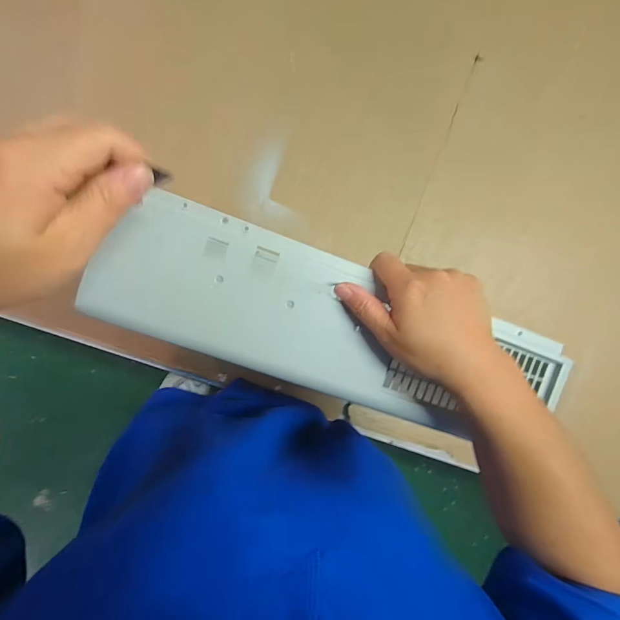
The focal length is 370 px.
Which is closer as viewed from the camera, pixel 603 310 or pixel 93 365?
pixel 603 310

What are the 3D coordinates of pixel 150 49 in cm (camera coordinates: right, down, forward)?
(-23.8, -38.9, 55.6)

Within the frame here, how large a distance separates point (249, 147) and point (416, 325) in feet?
1.439

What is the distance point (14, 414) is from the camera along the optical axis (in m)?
1.312

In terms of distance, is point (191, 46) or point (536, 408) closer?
point (536, 408)

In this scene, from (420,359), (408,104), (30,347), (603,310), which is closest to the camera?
(420,359)

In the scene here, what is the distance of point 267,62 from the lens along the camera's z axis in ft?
1.831

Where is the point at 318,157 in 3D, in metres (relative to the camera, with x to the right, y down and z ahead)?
(0.014, -0.252, 0.617)

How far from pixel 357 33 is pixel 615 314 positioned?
2.678 feet

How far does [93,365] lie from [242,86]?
1.161m

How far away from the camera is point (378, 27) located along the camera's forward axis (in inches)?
24.08

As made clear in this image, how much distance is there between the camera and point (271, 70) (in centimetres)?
55.9

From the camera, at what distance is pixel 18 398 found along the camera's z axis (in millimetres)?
1302

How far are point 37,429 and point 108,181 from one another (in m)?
1.549

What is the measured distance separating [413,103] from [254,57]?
268 millimetres

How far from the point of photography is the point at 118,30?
1.795ft

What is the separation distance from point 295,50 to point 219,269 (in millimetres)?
459

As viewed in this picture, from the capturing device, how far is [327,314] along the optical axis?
12.05 inches

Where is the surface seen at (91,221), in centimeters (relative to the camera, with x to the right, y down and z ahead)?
(-10.6, -4.3, 18.1)

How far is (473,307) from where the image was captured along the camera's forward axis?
282mm

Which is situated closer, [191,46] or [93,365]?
[191,46]

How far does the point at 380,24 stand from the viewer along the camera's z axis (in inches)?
24.08

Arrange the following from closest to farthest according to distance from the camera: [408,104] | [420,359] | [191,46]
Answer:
[420,359] → [191,46] → [408,104]
